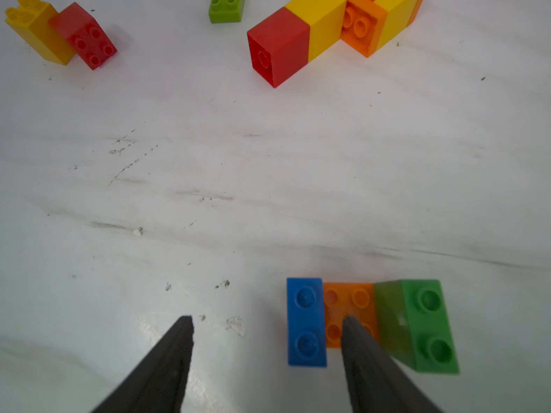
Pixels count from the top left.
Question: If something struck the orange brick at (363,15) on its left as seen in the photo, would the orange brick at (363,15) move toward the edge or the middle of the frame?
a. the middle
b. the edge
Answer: b

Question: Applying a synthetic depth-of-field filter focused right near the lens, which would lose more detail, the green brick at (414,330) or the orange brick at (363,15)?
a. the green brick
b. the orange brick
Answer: b

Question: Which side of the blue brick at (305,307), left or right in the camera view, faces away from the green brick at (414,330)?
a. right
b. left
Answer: b

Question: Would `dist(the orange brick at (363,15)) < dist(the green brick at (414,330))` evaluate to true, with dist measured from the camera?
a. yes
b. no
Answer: b

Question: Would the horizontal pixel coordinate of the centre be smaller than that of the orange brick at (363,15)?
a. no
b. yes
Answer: b

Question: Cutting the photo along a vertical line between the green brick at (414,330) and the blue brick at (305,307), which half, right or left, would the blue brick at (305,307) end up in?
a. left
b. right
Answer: a

